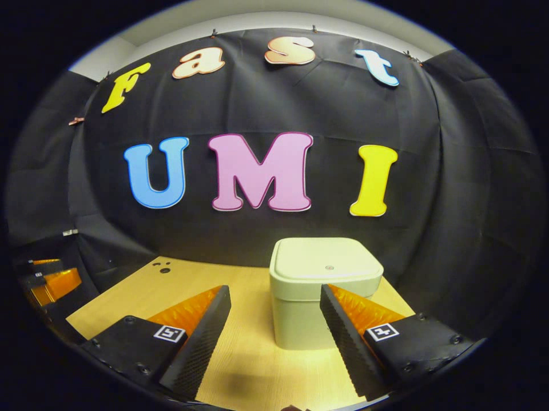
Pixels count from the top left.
The estimated distance from the garbage bin located at (302, 320) to point (360, 277) is 5 inches.
Measured from the camera, the closer of point (220, 84) and the garbage bin located at (302, 320) is the garbage bin located at (302, 320).
The estimated depth of point (289, 294) from the camera is 10 inches.
In camera coordinates, point (233, 173) has a depth of 24 inches.
The z-distance from the camera to point (179, 127) is 22 inches.
